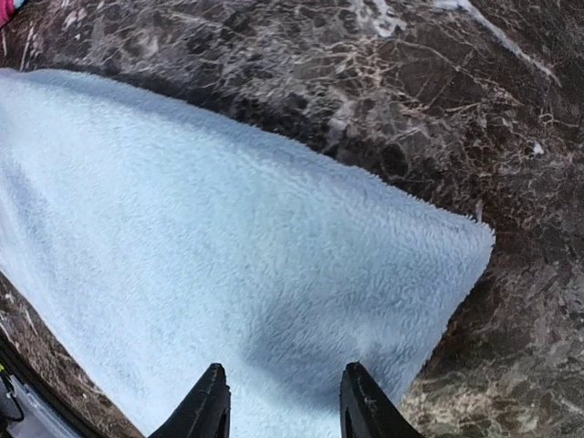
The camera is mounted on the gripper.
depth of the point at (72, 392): 21 cm
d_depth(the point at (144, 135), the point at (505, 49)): 3 cm
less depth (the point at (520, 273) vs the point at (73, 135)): the point at (520, 273)
